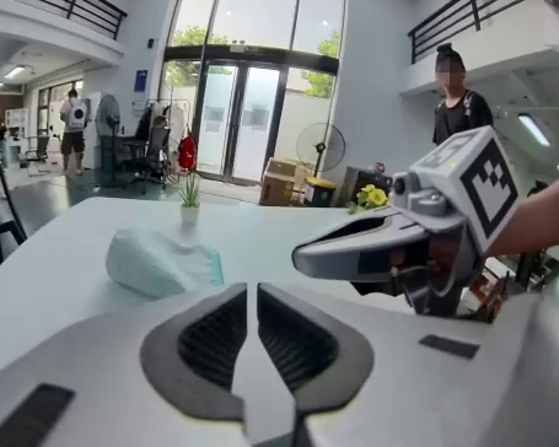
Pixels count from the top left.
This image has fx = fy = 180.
Query: Tell me the distance between the spot at pixel (143, 132) and the pouch at (159, 259). A rough figure will do. Not visible? Then just say skip.
Result: The distance separating the spot at pixel (143, 132) and the pouch at (159, 259) is roughly 3.3 m.
Query: Tell me: the spot at pixel (170, 149) or the spot at pixel (269, 257), which is nearer the camera?
Result: Depth-wise, of the spot at pixel (170, 149) and the spot at pixel (269, 257), the nearer is the spot at pixel (269, 257).
Query: Estimate the distance that separates the spot at pixel (333, 144) and the spot at pixel (140, 39). A rough figure will do.
Result: distance from the spot at pixel (333, 144) to the spot at pixel (140, 39) is roughly 4.1 m
